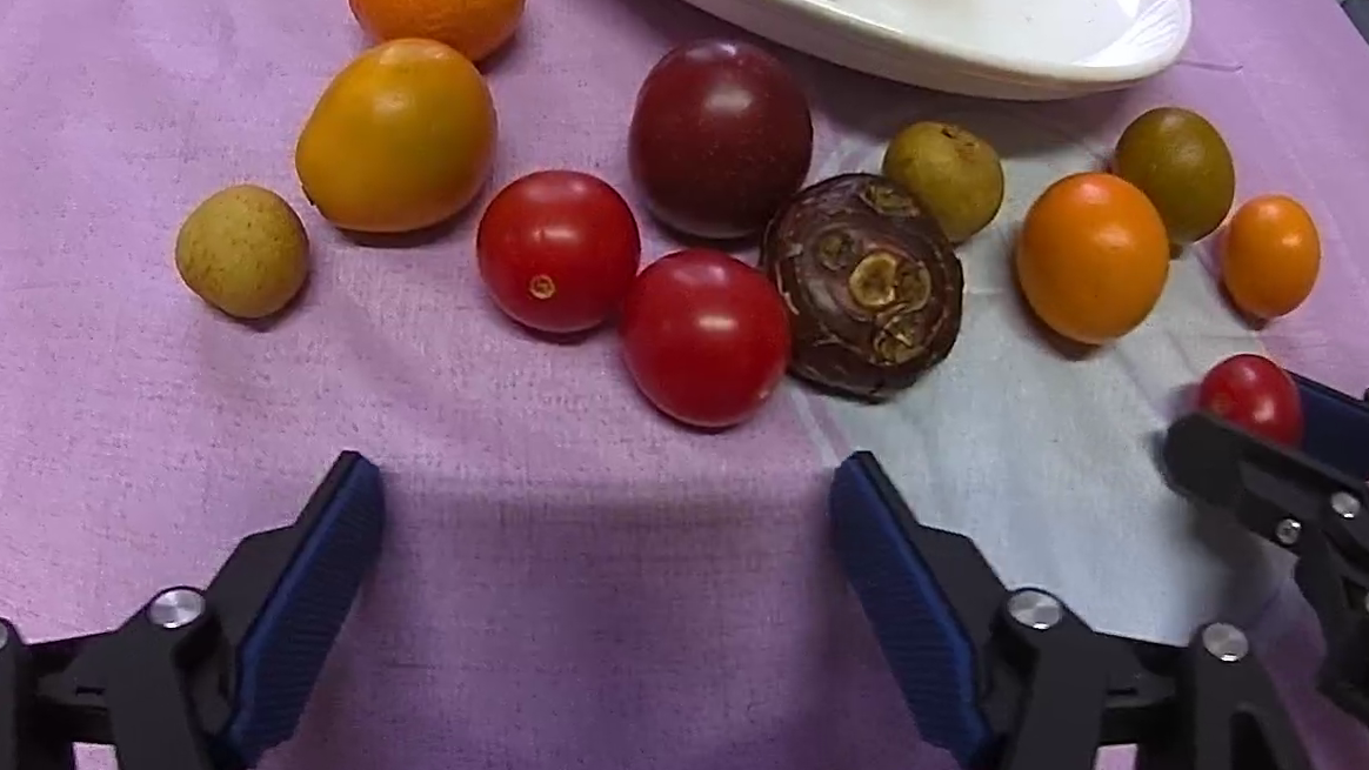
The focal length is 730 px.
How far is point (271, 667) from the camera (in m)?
0.067
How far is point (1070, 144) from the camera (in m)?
0.177
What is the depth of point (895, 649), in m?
0.083
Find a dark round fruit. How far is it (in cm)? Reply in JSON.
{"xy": [863, 285], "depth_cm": 12.5}
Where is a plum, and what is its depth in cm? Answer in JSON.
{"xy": [719, 138], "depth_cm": 13.1}
